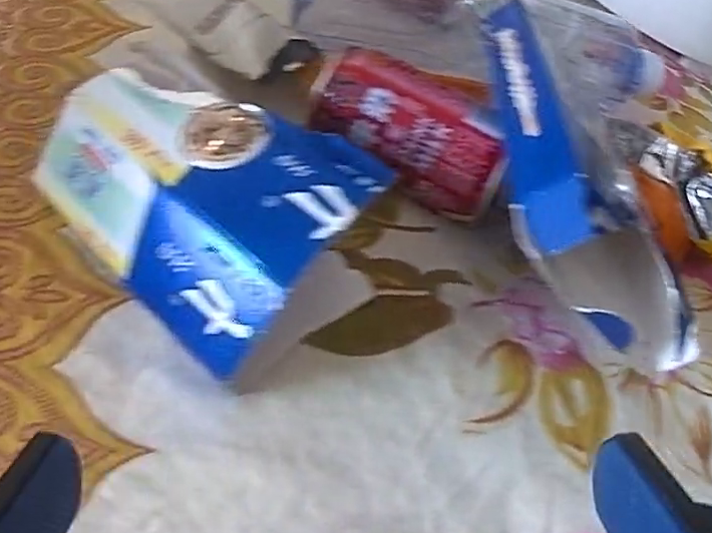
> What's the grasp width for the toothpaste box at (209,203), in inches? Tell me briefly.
I'd put it at 3.0 in.
